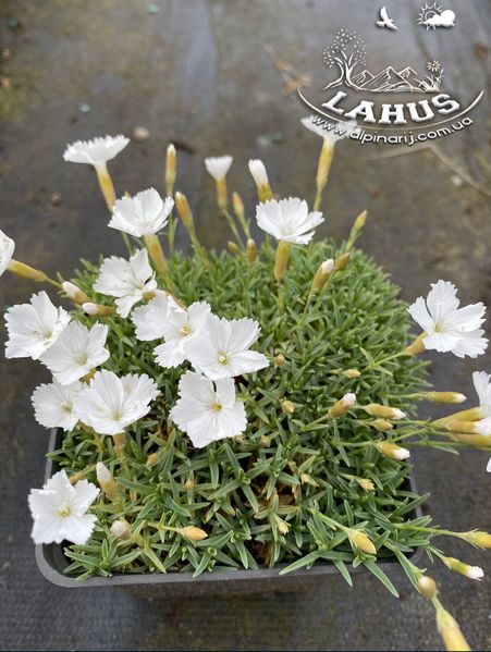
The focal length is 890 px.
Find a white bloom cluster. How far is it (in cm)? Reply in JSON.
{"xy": [207, 361], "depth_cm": 18.9}
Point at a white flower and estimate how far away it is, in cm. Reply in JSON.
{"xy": [114, 401], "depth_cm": 19.4}
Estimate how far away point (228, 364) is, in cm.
19.1
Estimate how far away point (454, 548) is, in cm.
27.6
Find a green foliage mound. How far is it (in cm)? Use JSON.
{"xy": [278, 444], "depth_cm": 22.2}
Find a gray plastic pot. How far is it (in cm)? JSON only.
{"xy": [186, 580], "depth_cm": 21.4}
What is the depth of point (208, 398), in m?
0.20
